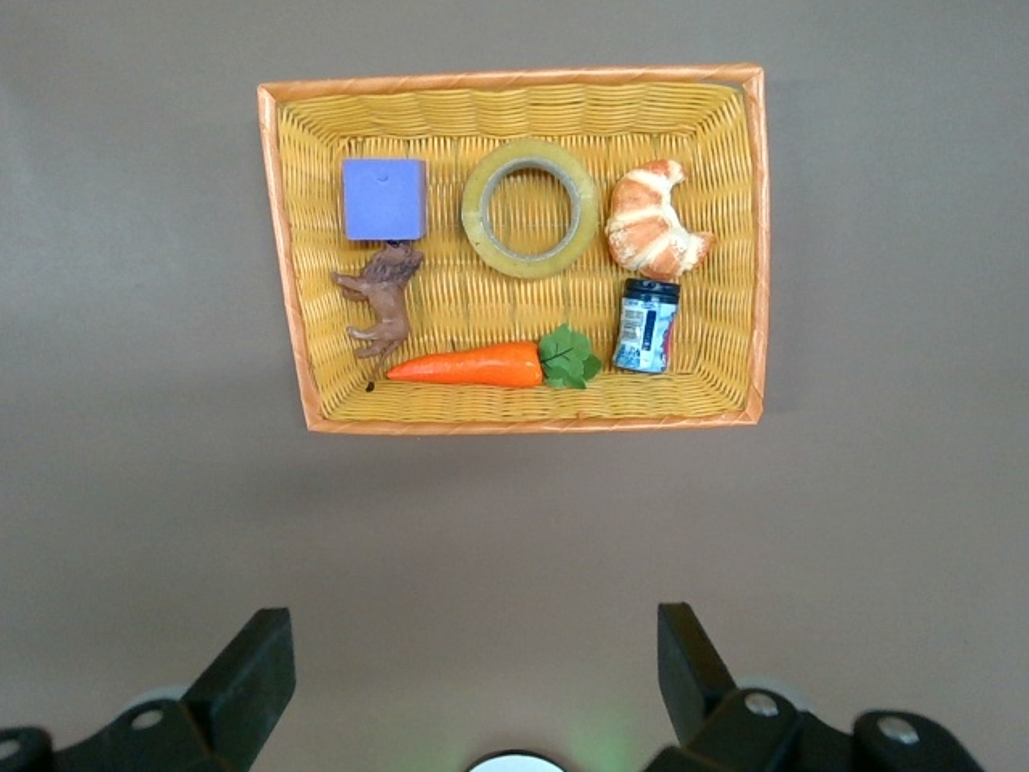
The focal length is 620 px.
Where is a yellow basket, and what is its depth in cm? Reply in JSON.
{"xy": [619, 116], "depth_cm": 51.0}
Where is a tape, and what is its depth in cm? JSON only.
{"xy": [523, 153], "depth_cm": 52.0}
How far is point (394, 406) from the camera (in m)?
0.552
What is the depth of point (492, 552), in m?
0.622
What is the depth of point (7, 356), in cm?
59.2
